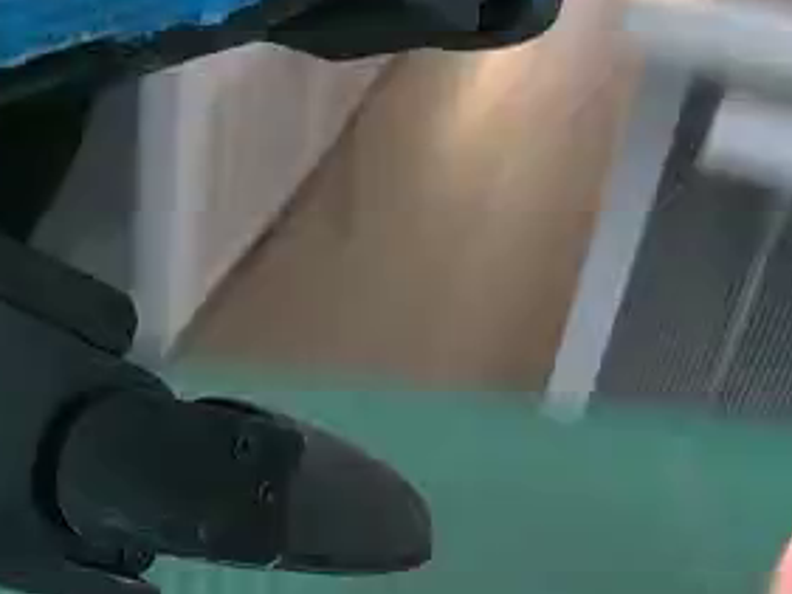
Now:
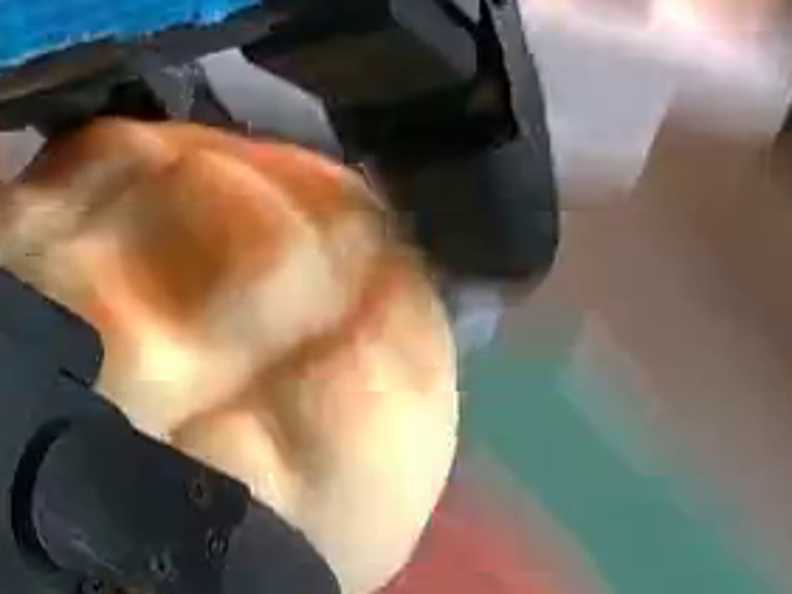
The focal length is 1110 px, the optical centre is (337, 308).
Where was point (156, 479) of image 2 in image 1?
on the gripper
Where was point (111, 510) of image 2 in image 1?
on the gripper
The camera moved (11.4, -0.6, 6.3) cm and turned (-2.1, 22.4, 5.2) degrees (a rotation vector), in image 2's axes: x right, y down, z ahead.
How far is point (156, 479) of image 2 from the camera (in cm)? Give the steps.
Match in image 1: it moves with the camera, so can't triangulate
Estimated depth ≈ 9.8 cm
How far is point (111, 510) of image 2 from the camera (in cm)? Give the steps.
Match in image 1: it moves with the camera, so can't triangulate
Estimated depth ≈ 9.4 cm
